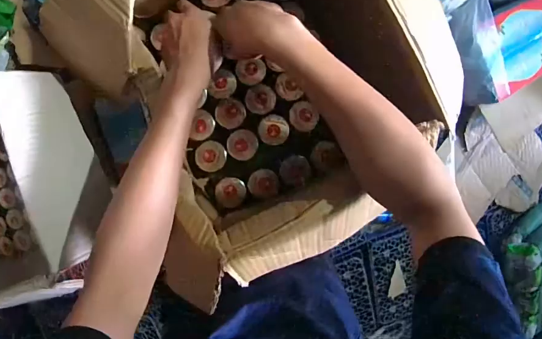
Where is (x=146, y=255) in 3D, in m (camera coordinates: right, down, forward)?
(-0.114, 0.084, 0.339)

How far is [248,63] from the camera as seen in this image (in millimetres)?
569

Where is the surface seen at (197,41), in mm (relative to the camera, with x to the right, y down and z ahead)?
(-77, -140, 389)

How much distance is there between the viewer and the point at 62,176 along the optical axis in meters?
0.392

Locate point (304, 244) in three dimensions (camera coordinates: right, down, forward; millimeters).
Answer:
(42, 89, 441)

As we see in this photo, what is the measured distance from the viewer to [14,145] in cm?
34.3

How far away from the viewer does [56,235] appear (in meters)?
0.368

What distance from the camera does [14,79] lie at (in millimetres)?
351

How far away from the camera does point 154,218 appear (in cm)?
34.6

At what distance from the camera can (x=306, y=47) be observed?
34.6 centimetres

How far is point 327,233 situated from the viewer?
0.446 m

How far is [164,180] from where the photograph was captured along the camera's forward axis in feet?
1.159
